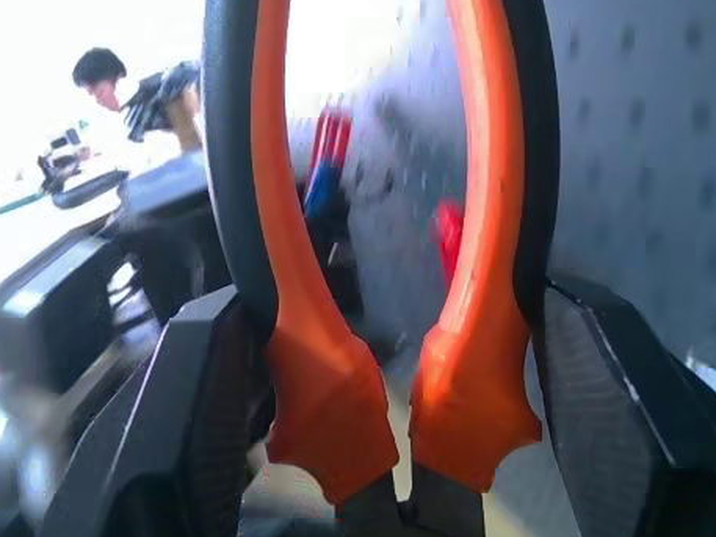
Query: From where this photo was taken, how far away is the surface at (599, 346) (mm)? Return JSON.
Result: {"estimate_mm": 75}
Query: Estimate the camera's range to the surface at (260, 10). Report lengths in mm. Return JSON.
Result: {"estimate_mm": 81}
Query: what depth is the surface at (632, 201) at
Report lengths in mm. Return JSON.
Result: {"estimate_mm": 232}
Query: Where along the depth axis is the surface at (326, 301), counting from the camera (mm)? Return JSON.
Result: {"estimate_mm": 89}
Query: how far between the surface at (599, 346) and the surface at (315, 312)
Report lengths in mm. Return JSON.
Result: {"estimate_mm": 37}
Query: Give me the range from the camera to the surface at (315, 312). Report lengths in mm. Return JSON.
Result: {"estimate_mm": 87}
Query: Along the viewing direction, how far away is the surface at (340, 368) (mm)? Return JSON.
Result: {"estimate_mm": 88}
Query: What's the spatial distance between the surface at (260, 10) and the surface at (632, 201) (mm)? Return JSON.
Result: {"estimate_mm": 190}
